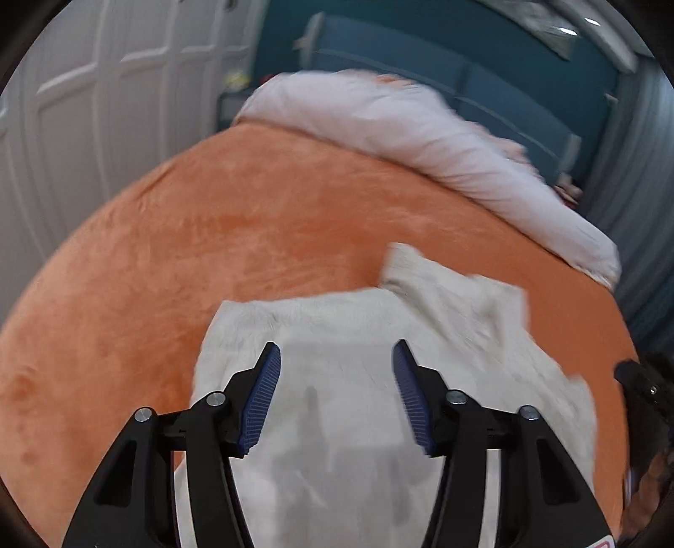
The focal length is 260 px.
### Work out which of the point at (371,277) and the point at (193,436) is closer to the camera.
The closer one is the point at (193,436).

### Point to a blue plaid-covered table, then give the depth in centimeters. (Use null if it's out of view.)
null

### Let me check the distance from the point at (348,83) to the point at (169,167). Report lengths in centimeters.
roughly 58.3 cm

